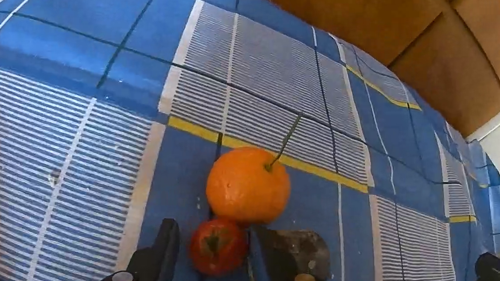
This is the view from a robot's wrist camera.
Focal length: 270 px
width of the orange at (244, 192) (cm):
4.0
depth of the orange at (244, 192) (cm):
12.0
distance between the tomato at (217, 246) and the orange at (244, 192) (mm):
27
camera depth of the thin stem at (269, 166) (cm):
12.5
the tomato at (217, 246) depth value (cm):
10.9
